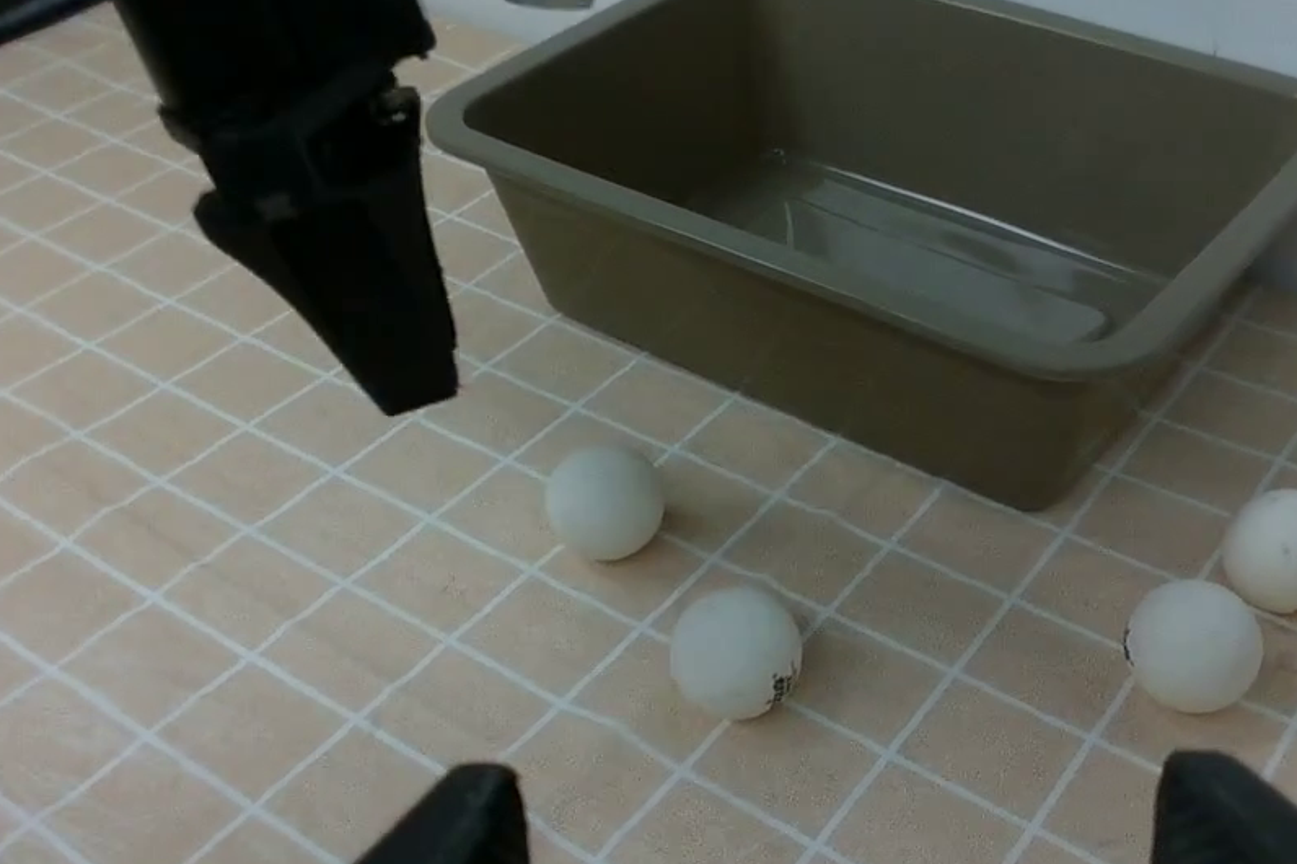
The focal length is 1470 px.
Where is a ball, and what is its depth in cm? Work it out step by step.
Position in the image: (1190, 639)
Edges: (1125, 646), (1261, 646)
Span in the image = 1261 - 1125 = 136 px
Actual span ≈ 3.9 cm
Depth = focal length · actual span / span in the image = 1470 · 3.9 / 136 = 42.2 cm
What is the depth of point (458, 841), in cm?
9.9
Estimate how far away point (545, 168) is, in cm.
53.3
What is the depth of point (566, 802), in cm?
42.9
